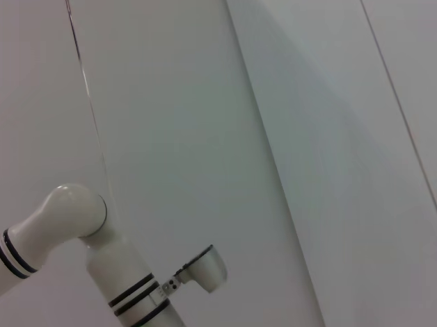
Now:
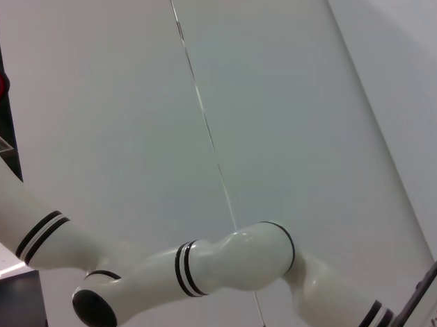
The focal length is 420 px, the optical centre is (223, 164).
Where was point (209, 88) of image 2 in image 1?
[96, 73]
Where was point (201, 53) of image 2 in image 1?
[88, 35]
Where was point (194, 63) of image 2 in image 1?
[80, 44]
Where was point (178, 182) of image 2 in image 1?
[53, 171]
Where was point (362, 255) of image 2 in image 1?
[240, 250]
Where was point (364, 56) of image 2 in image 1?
[254, 58]
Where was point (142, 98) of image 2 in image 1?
[16, 77]
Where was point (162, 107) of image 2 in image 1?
[40, 89]
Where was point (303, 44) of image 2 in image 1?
[197, 39]
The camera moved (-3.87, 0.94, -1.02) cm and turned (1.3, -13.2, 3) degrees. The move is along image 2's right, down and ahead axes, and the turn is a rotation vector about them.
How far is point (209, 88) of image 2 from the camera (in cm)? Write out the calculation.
Match in image 1: (96, 73)
Lens distortion: small
Without the rotation = (96, 73) rotated by (-1.3, 13.2, -3) degrees = (193, 91)
Disparity in x = 193 - 209 = -16 px
Pixels from centre = 193 - 223 = -30 px
Depth = (focal length × move right - pixels from centre × move ahead) / disparity = (420 × (-3.87) - (-30) × (-1.02)) / (-16) = (-1625.4 - 30.6) / (-16) = -1656 / (-16) = 103.5 cm
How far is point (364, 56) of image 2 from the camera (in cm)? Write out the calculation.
Match in image 1: (254, 58)
Lens distortion: small
Without the rotation = (254, 58) rotated by (-1.3, 13.2, -3) degrees = (349, 60)
Disparity in x = 349 - 364 = -15 px
Pixels from centre = 349 - 223 = 126 px
Depth = (focal length × move right - pixels from centre × move ahead) / disparity = (420 × (-3.87) - 126 × (-1.02)) / (-15) = (-1625.4 - (-128.52)) / (-15) = -1496.88 / (-15) = 99.8 cm
